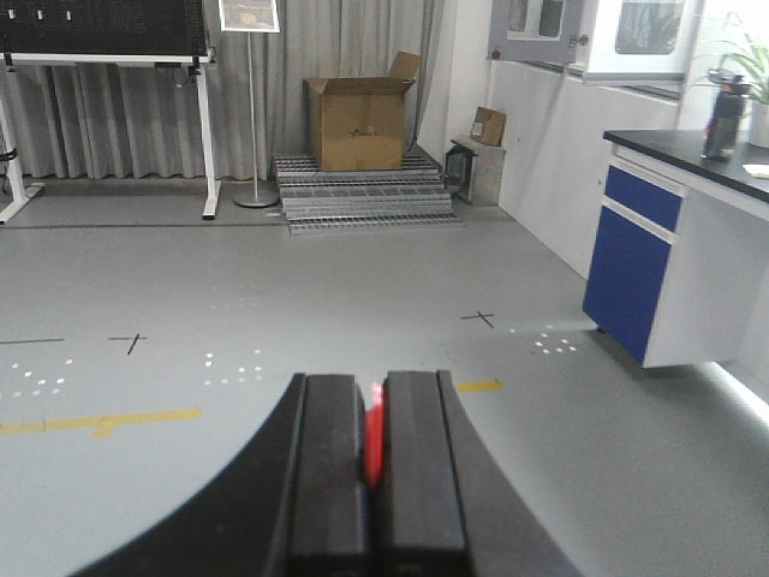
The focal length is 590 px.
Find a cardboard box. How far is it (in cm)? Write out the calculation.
Location: (487, 131)
Edges: (484, 144), (492, 110)
Size in the image = sqrt((492 - 484)^2 + (144 - 110)^2) = 35 px
Actual size: about 19.7 cm
Distance from the camera = focal length * actual size / size in the image = 590 * 19.7 / 35 = 332.1 cm
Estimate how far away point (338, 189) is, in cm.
330.5
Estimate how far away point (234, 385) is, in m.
1.84
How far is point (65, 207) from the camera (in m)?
3.26
